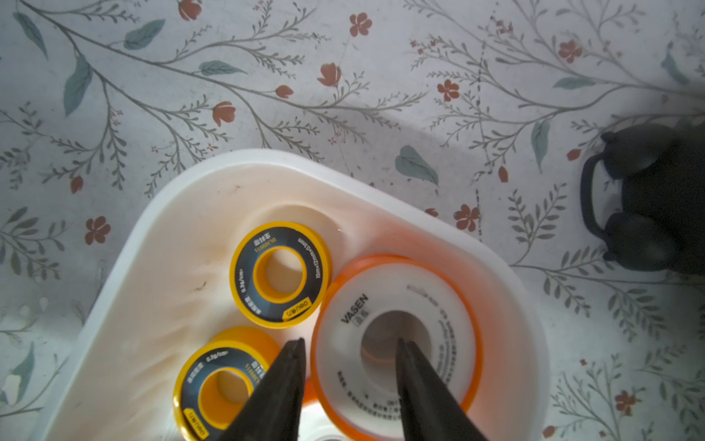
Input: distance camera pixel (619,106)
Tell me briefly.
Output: Its depth is about 16.9 cm.
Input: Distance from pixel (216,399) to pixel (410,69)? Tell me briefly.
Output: Looks like 22.4 cm.
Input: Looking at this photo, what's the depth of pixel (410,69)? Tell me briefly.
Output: Approximately 16.9 cm.
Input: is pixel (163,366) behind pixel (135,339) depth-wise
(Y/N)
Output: Y
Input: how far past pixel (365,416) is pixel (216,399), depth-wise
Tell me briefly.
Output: Just about 3.7 cm.
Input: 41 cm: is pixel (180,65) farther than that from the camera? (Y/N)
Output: N
